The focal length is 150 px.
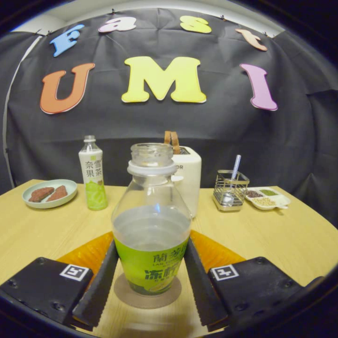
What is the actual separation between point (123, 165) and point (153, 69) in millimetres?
495

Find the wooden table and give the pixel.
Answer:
(3,234)

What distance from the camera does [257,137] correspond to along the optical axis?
1.871 feet

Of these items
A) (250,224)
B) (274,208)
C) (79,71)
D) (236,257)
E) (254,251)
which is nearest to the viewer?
(236,257)

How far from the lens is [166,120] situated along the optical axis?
554 millimetres

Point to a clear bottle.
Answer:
[151,221]

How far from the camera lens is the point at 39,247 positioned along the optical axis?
174 mm

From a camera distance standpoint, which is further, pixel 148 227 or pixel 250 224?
pixel 250 224

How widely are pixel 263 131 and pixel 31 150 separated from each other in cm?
112.0

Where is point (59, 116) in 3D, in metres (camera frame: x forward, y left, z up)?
(0.506, 0.482, 0.275)

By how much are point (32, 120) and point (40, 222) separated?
0.612 metres

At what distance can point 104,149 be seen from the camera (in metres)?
0.557

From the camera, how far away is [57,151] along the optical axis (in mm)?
537

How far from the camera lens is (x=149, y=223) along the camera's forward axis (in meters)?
0.091

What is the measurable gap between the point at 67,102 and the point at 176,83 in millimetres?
488

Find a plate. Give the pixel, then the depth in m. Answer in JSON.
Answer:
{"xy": [49, 194], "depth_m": 0.402}

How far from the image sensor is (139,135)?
55.7 cm

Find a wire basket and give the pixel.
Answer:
(230, 191)

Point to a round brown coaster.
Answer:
(130, 300)

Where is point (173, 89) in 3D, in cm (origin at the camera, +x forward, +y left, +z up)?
(53.2, -2.7, 36.9)

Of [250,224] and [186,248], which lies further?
[250,224]

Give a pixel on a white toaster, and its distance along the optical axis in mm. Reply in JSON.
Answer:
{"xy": [190, 178], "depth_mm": 303}

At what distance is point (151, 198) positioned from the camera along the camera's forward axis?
0.316ft
